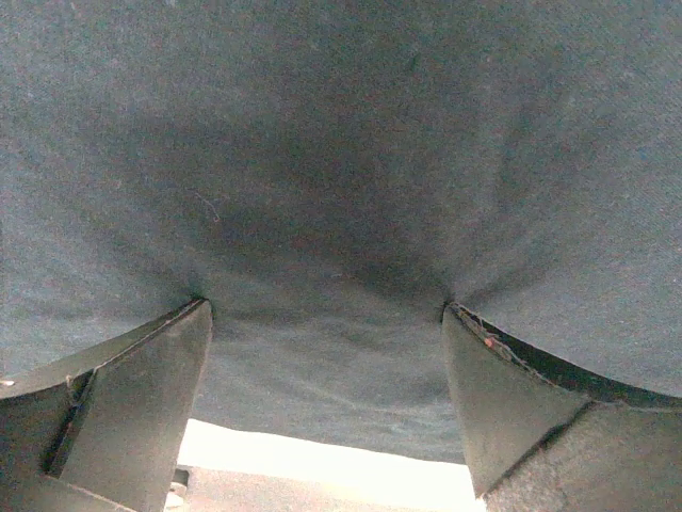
Input: how much behind the black t-shirt seen at (341, 128) is the spot at pixel (206, 290)
Output: 4.4 centimeters
Input: is the spot at pixel (489, 459) further away than 4 centimeters from cam
Reply YES or NO.
Output: YES
Input: Distance of the spot at pixel (643, 361) relative to the black t-shirt seen at (341, 128)?
Output: 16.6 centimeters
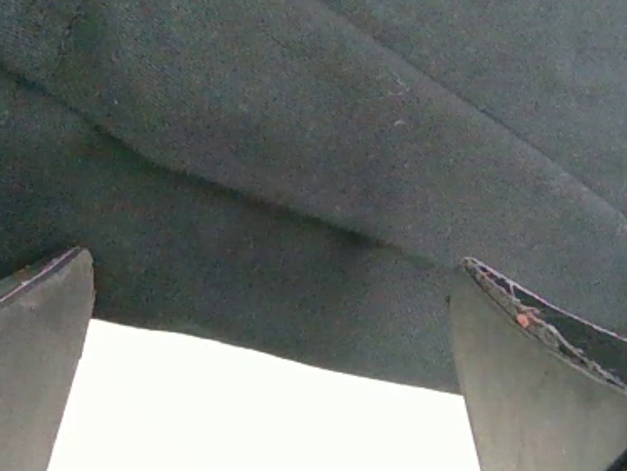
Input: is the spot at pixel (276, 323) further away than 12 centimeters from cam
Reply YES or NO.
Output: YES
Input: Distance of the spot at pixel (92, 453) relative to the spot at pixel (52, 413)?
Output: 5.3 centimeters
